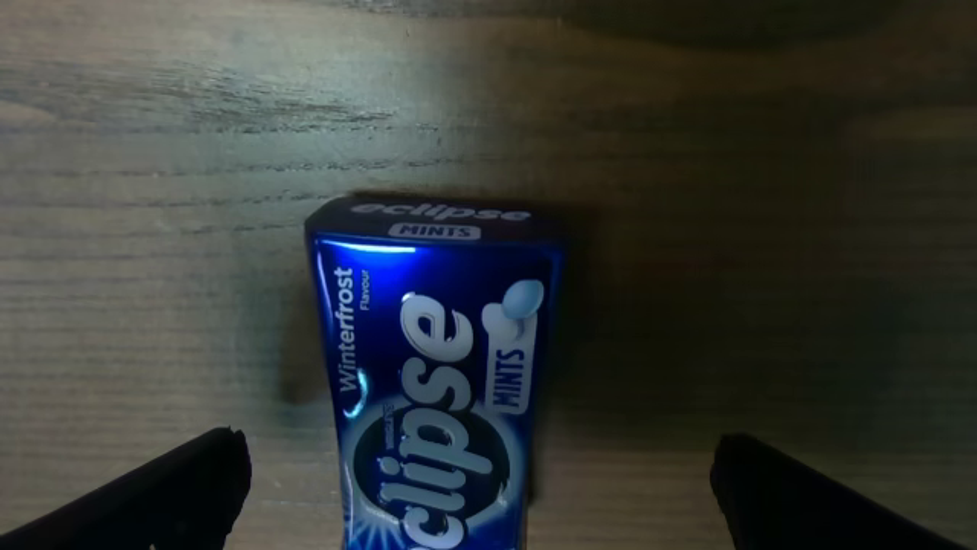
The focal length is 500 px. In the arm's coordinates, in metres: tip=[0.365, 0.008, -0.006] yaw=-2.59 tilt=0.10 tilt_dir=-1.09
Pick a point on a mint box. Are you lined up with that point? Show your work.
Mint box: pixel (435, 399)
Spot straight below the gripper: (487, 433)
Gap right in the picture ~ -0.009 m
Gap up in the picture ~ 0.018 m
Picture right, in the arm's axes = (cos(yaw), sin(yaw)) = (cos(-2.59), sin(-2.59)) = (-0.852, -0.524)
Picture up, in the arm's axes = (-sin(yaw), cos(yaw)) = (0.524, -0.852)
Move = gap right * picture right + gap up * picture up = -0.009 * (-0.852, -0.524) + 0.018 * (0.524, -0.852) = (0.017, -0.011) m
Goal = tip + move = (0.365, 0.008) + (0.017, -0.011) = (0.382, -0.003) m
Length of the move = sqrt(0.017**2 + (-0.011)**2) = 0.02025 m
Lined up (within 0.02 m)? 0.02025 >= 0.02, so no
